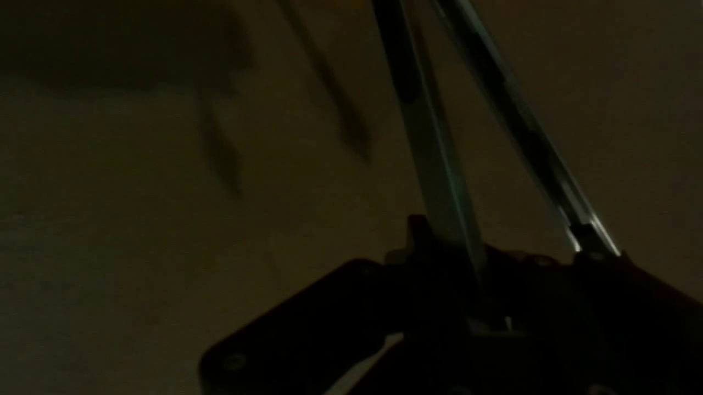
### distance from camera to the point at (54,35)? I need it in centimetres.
24.6 centimetres

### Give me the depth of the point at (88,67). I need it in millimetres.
252 millimetres

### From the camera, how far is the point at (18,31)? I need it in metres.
0.241 metres

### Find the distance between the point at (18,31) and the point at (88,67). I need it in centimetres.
4.0 centimetres

